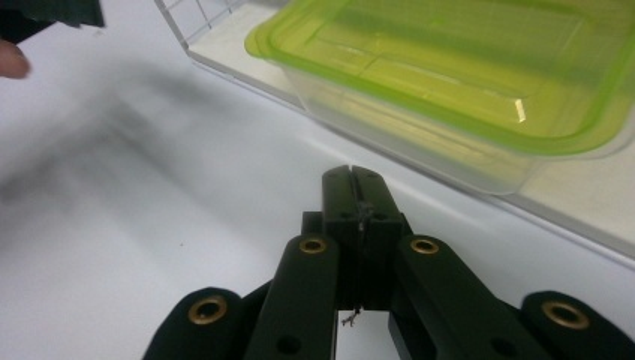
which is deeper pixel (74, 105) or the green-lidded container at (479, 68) Pixel (74, 105).
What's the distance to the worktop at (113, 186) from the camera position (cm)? Approximately 21.2 cm.
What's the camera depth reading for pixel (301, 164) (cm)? Approximately 19.4 cm.
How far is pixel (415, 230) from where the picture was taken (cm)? Approximately 15.8 cm.
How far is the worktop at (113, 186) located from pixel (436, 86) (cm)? Approximately 21.4 cm.
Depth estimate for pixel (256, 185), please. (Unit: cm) Approximately 19.2 cm.
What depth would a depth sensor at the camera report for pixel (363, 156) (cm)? Approximately 19.0 cm.
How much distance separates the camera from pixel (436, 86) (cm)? Approximately 19.1 cm.
